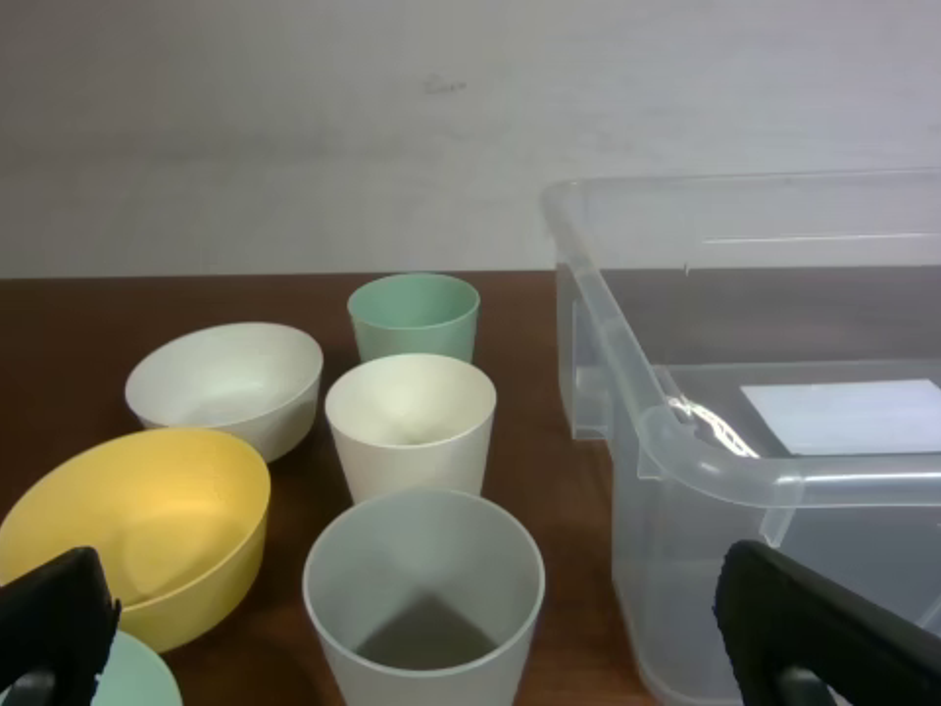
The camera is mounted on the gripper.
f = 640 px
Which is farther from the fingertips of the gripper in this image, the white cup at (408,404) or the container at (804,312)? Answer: The container.
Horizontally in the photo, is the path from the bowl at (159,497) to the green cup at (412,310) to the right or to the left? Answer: Right.
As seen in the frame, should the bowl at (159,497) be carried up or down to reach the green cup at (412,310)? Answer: Up.
